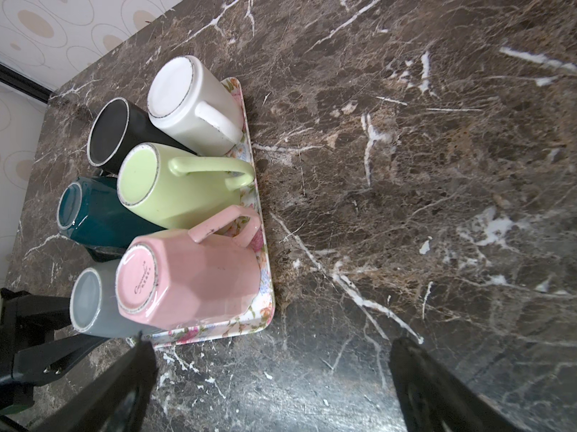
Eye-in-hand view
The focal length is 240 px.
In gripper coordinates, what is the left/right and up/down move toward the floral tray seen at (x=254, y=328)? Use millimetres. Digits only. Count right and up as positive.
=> (-20, -108)
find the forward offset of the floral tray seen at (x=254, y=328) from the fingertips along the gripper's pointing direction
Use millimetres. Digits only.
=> 100
